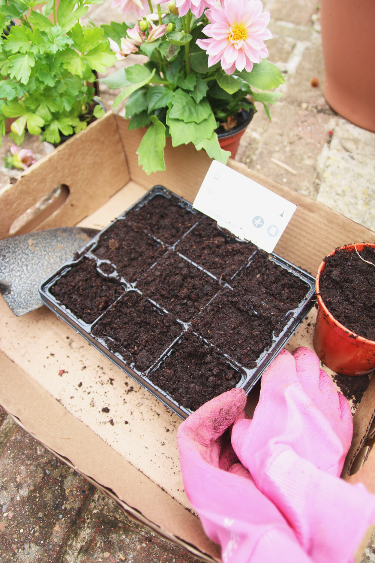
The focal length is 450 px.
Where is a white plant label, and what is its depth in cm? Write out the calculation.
Pixel: (243, 206)
Opposite edges: (203, 181), (282, 230)
Size in pixels = sqrt((282 - 203)**2 + (230 - 181)**2) = 93 px
Real size ~ 8.0 cm
Distance = focal length * real size / size in pixels = 450 * 8.0 / 93 = 38.7 cm
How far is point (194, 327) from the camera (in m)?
0.359
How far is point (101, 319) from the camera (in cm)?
37.4
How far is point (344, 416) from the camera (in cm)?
33.6
